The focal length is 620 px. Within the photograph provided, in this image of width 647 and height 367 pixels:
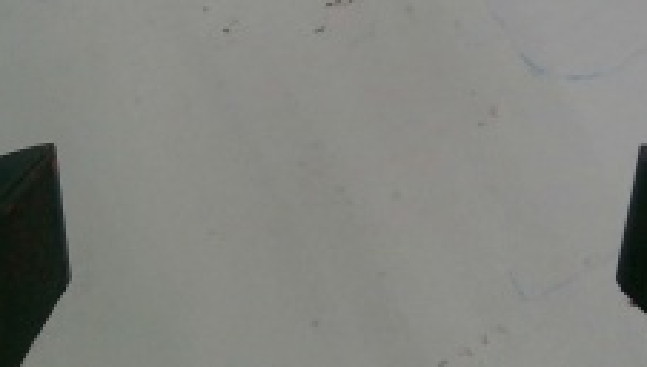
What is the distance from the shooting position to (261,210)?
27.1cm

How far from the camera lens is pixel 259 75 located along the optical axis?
0.273 meters

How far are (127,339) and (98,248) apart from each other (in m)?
0.041

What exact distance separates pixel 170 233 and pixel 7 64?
0.104 metres

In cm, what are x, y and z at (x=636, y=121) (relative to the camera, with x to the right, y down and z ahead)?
(14.2, -2.8, 29.0)

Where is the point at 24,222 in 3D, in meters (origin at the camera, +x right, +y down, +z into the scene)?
(-0.039, 0.005, 0.080)

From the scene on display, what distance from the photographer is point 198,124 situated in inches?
10.61

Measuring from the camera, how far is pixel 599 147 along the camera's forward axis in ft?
0.944

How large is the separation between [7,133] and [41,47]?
41 mm

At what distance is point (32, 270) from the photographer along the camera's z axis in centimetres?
8.4

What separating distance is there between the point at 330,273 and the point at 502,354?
0.082 meters

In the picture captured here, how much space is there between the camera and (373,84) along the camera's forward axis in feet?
0.912

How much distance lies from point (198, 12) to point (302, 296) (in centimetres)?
13.3

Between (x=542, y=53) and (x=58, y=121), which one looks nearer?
(x=58, y=121)

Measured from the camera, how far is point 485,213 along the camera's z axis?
11.07 inches

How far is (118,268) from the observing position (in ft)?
0.868

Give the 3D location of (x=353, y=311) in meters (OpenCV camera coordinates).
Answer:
(0.012, 0.054, 0.274)

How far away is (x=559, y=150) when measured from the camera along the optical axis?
286mm

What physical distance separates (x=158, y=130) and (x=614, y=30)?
212mm
